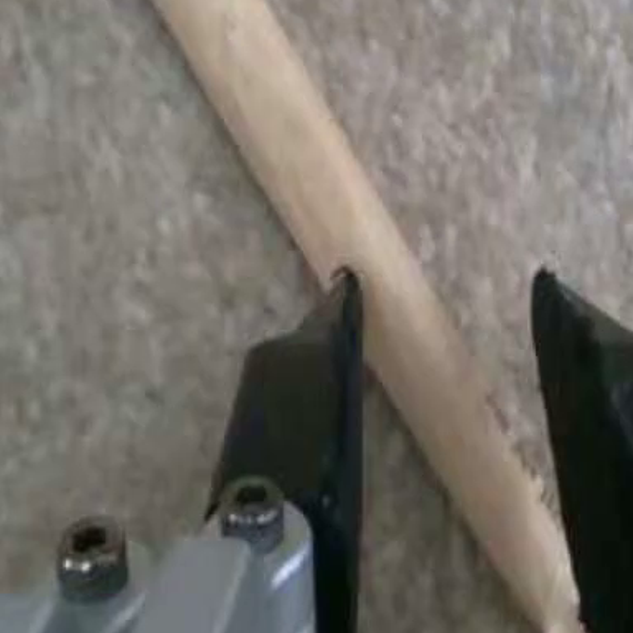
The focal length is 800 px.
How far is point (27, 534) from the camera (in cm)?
11.9
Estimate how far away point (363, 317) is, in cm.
13.1
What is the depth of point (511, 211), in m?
0.161
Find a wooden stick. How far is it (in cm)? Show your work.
Position in the image: (284, 129)
Opposite edges: (296, 241), (377, 194)
Size in pixels = sqrt((377 - 296)^2 + (241 - 194)^2) = 94 px
True size: about 1.6 cm
Depth = focal length * true size / size in pixels = 800 * 1.6 / 94 = 13.6 cm
